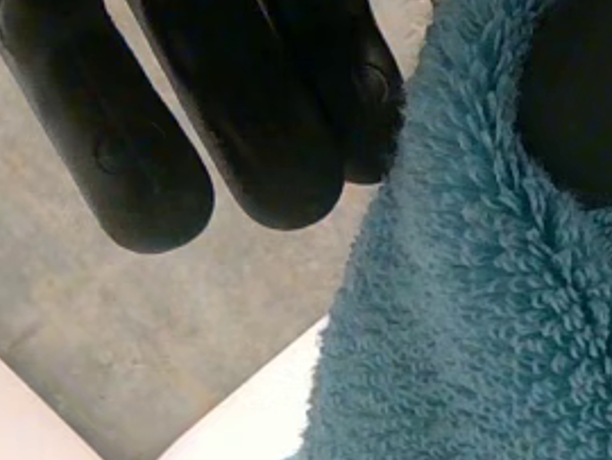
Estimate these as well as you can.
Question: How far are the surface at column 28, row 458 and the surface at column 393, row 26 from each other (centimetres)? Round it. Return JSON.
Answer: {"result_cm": 39}

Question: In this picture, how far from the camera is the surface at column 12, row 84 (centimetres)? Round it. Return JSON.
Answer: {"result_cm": 65}

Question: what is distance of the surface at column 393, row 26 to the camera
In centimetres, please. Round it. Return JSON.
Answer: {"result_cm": 65}

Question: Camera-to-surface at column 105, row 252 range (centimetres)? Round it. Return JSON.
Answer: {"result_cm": 67}

